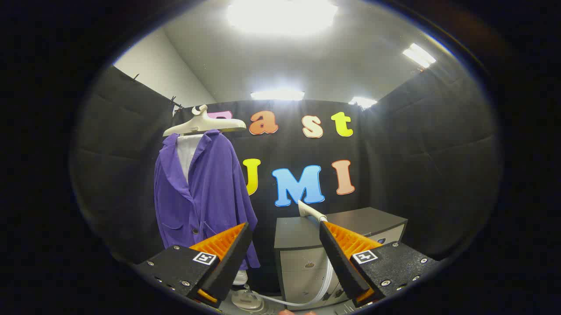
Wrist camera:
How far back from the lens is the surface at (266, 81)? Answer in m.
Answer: I'd say 2.549 m.
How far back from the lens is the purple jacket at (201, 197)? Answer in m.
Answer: I'd say 0.364 m.
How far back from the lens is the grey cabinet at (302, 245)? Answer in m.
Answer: I'd say 0.369 m.
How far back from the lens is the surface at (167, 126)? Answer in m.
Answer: I'd say 0.912 m.
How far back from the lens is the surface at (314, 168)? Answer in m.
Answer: I'd say 1.049 m.
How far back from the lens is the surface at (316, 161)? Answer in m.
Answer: I'd say 1.064 m.
